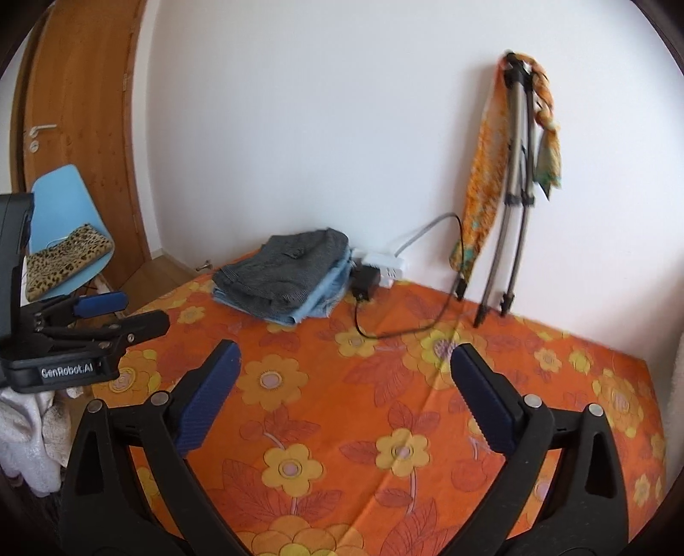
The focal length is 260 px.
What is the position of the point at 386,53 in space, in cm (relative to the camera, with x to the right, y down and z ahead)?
(8.7, -45.0, 40.5)

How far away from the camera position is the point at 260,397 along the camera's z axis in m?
0.323

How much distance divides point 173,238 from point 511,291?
162.8cm

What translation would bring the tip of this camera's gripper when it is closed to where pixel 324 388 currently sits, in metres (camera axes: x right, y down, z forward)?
(-0.030, 0.130, 0.216)

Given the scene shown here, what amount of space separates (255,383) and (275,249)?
32.9 centimetres

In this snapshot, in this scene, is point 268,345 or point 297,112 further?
point 297,112

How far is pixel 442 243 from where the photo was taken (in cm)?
53.2

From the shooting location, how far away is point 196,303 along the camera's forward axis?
0.516 meters

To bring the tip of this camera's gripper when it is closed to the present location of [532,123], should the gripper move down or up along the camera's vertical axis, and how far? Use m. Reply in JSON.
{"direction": "up", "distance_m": 0.275}

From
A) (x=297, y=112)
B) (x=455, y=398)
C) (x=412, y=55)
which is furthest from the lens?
(x=297, y=112)

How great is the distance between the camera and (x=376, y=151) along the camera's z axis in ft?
1.711

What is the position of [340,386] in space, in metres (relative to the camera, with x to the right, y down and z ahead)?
(-0.007, 0.164, 0.350)

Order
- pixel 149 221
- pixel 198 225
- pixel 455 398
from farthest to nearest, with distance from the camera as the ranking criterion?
pixel 149 221 → pixel 198 225 → pixel 455 398

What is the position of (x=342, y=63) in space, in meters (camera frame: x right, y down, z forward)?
(-0.005, -0.467, 0.460)

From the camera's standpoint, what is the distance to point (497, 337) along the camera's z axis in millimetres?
433

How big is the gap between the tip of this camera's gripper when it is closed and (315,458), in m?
0.220

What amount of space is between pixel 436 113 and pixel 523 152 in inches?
7.29

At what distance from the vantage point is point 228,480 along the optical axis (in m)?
0.207

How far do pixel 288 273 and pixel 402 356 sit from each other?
24.4 centimetres

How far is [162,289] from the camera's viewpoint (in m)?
1.190

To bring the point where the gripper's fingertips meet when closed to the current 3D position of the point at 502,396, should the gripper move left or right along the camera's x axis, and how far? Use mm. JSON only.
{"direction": "right", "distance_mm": 52}

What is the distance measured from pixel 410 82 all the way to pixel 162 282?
1.502 metres

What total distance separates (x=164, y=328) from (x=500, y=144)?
1.690 feet

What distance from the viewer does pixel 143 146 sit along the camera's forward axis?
1.185 metres

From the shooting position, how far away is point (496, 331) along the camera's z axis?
0.449 meters

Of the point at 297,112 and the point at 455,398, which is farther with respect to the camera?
the point at 297,112
